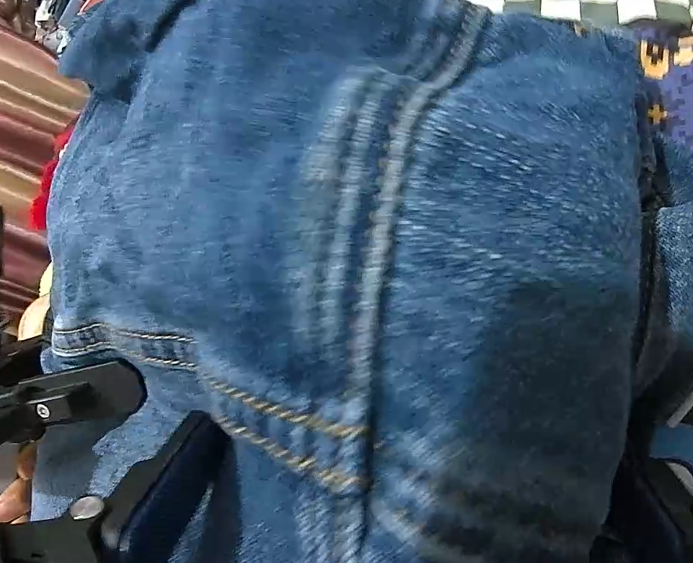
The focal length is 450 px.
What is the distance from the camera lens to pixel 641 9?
11.1 centimetres

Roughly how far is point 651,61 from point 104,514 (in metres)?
0.192

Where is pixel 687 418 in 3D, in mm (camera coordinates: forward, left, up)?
(84, -86, -36)

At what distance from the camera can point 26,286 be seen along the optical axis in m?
1.331

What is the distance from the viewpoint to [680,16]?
4.00 inches

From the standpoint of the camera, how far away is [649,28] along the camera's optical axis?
109 mm

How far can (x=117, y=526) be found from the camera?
0.066 metres

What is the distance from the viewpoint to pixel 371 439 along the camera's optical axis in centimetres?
7.5

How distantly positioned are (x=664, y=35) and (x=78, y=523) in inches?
8.22

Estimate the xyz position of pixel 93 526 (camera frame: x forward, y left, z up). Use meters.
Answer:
(0.064, 0.049, -0.045)

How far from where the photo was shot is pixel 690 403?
8.5cm

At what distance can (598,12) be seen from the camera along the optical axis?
12.1cm

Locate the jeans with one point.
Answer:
(363, 258)
